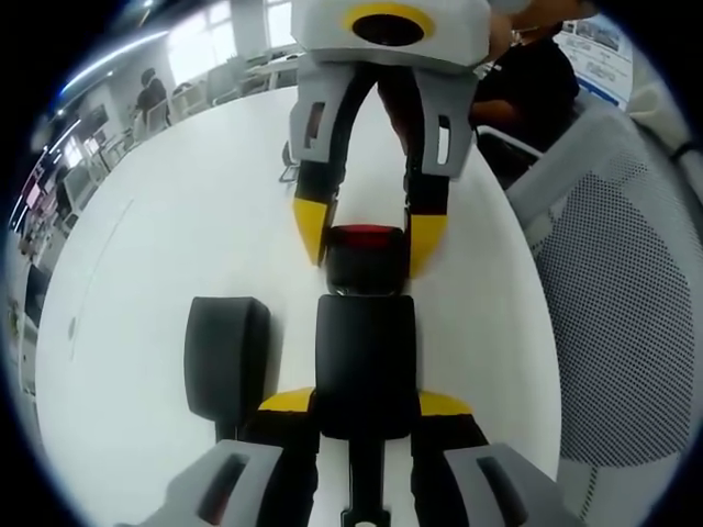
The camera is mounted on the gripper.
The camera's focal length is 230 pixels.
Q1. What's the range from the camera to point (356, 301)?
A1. About 11.4 cm

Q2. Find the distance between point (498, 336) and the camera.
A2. About 13.8 cm

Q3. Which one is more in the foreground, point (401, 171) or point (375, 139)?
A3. Point (401, 171)

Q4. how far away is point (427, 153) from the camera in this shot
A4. About 10.7 cm

